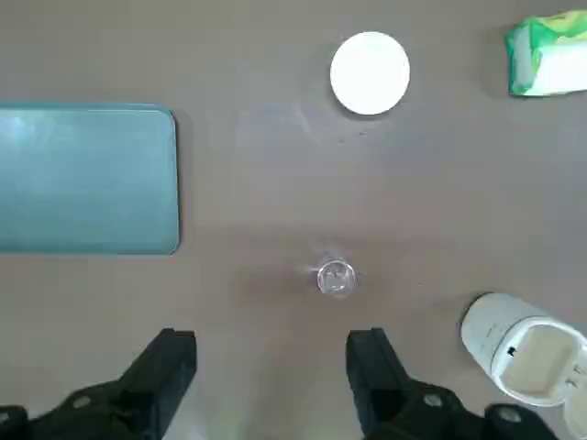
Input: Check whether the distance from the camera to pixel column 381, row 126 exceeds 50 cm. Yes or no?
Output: yes
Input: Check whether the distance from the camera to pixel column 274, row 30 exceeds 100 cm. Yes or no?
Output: no
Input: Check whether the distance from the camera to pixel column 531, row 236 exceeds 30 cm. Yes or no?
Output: yes
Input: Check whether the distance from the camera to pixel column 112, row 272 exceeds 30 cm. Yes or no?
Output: yes
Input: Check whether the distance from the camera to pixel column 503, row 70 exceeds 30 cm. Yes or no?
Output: yes
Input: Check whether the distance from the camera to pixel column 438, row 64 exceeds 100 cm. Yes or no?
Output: no
